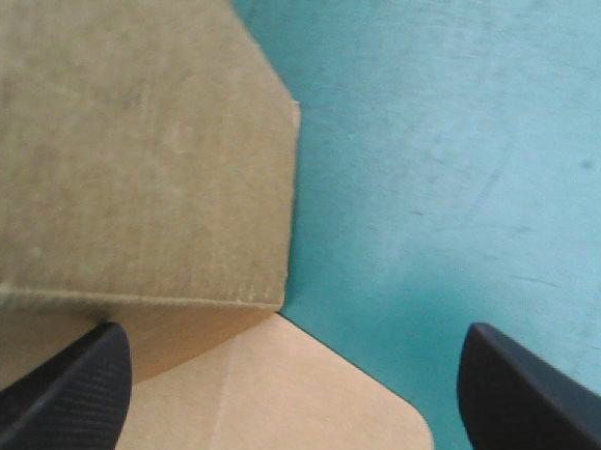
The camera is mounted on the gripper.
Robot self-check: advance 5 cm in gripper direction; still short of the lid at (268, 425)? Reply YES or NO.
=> YES.
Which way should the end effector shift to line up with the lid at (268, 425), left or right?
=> Left.
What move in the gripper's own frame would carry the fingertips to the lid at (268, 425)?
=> 1.0 cm left, then 10.4 cm down, then 9.4 cm forward.
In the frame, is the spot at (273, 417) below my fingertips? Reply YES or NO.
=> YES.
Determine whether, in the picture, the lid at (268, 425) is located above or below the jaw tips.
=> Below.
